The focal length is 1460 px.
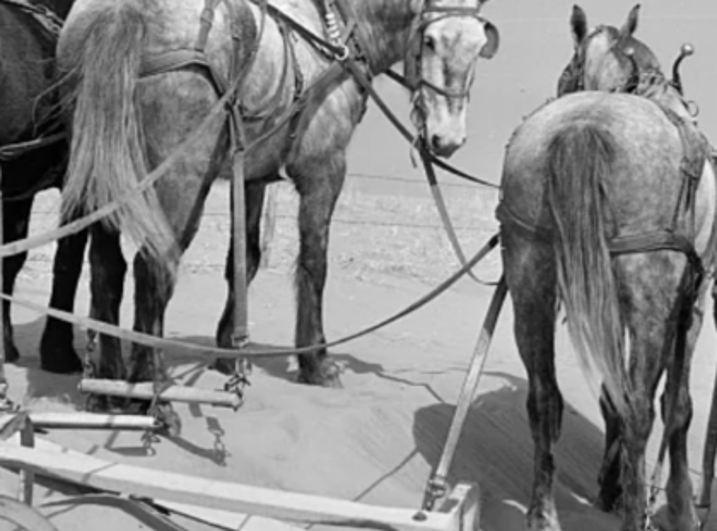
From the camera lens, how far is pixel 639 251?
6.84m

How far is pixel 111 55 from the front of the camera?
282 inches

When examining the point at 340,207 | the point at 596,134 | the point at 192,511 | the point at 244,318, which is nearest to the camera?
the point at 192,511

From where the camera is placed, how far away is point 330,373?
9175mm

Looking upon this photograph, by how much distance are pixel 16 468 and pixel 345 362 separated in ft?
15.3

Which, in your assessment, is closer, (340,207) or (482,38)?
(482,38)

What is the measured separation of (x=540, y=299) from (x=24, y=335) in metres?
4.12

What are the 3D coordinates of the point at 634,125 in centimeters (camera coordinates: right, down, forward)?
(130, -66, 689)

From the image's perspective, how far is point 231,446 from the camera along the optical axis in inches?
289

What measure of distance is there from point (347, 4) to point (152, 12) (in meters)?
1.85

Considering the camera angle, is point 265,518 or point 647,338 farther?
point 647,338

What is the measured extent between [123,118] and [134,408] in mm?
1486

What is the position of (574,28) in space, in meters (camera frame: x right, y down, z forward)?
(1.25, -1.37, 8.45)

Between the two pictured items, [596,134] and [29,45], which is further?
[29,45]

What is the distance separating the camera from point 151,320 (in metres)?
7.48

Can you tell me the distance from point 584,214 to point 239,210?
2086 mm

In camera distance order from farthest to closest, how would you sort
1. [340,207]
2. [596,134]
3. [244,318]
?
[340,207], [244,318], [596,134]

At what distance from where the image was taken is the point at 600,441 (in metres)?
9.99

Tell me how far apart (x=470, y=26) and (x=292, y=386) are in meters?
2.37

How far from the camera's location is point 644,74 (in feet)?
26.3

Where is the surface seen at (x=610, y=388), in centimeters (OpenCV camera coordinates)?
(117, 57, 678)

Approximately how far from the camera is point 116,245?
26.5ft

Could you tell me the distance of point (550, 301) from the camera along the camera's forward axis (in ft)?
23.2
